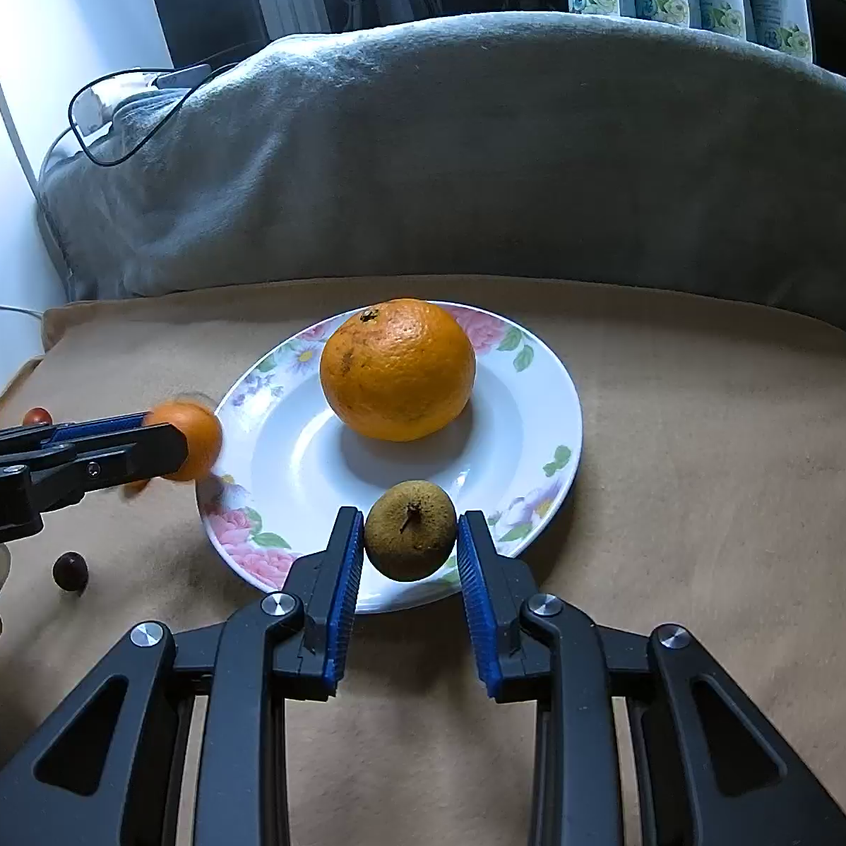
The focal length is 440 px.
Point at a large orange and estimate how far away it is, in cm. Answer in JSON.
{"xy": [398, 368], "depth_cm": 17.8}
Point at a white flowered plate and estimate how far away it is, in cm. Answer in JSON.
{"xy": [565, 404], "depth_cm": 18.0}
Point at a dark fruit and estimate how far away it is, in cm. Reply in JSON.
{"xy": [71, 571], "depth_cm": 17.8}
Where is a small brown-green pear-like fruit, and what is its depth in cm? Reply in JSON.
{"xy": [409, 540], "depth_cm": 11.2}
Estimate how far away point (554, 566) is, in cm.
15.9
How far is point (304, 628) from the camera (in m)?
0.075
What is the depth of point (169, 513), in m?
0.215
